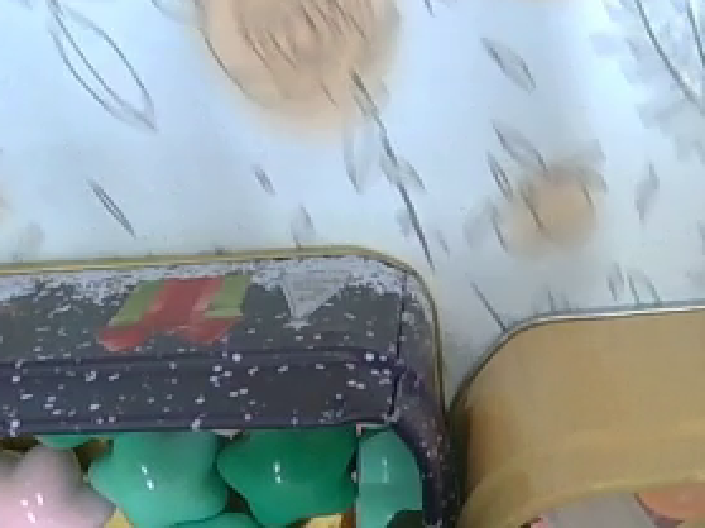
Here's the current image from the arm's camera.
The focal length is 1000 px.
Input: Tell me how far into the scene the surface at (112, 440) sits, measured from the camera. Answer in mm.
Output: about 168 mm
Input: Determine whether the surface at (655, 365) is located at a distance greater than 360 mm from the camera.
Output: no
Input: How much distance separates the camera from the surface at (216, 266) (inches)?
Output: about 6.7 in
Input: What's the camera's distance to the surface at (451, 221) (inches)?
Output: about 6.6 in
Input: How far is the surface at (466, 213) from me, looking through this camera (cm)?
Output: about 16.6 cm
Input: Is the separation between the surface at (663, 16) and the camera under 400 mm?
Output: yes
